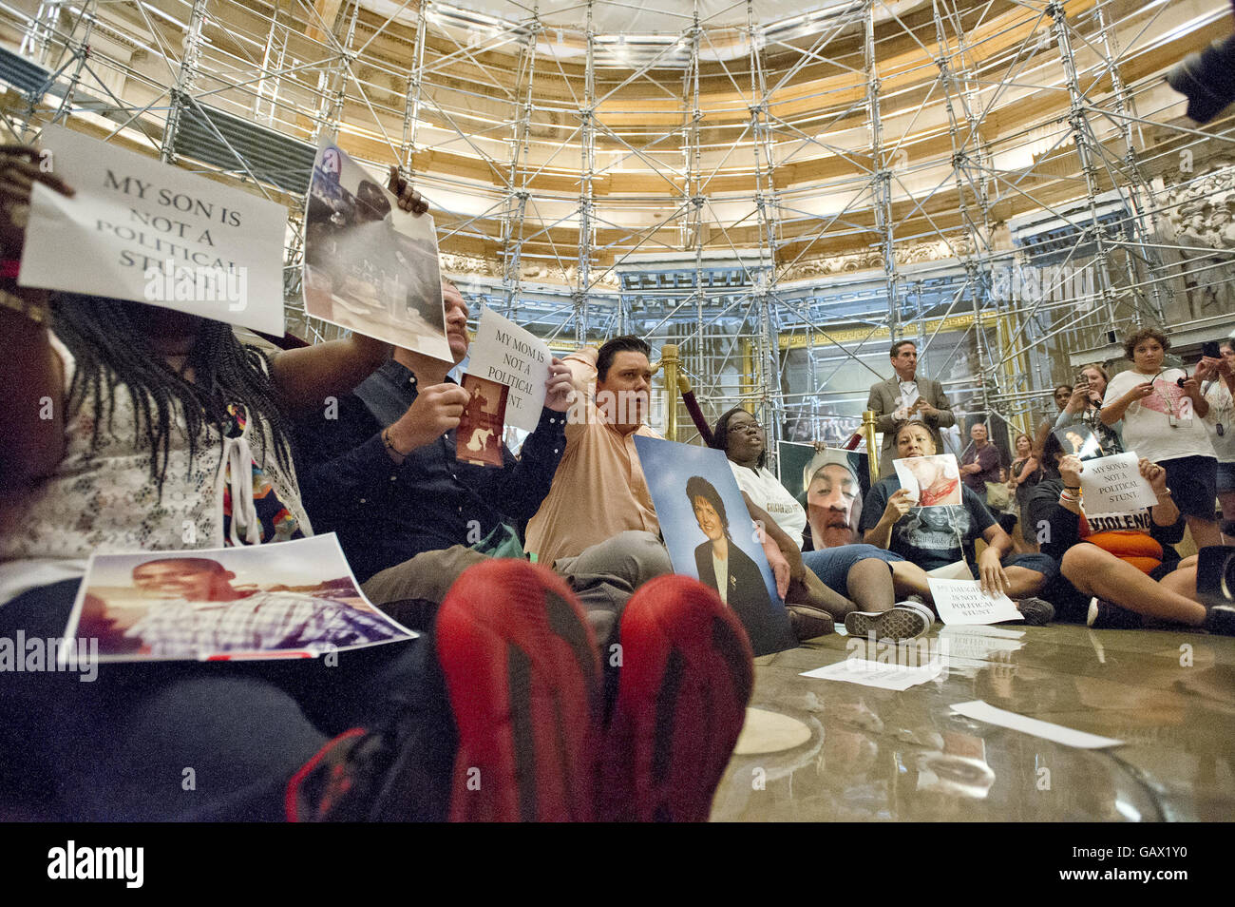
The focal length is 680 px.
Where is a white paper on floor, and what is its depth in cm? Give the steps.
Location: (1033, 725)
Edges: (952, 705), (1120, 745)
Size in the image = sqrt((1120 - 952)**2 + (745 - 705)**2) = 173 px
True size ~ 29.2 cm
Distance = focal length * true size / size in the image = 680 * 29.2 / 173 = 114.8 cm
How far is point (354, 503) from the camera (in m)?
1.073
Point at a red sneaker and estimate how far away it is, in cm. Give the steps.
Location: (520, 695)
Edges: (505, 559), (530, 820)
Size in the image = sqrt((530 - 505)**2 + (820 - 559)**2) = 262 px
True size ~ 28.0 cm
Distance = focal length * true size / size in the image = 680 * 28.0 / 262 = 72.7 cm
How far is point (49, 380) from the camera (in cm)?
71.7
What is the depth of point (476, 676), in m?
0.704
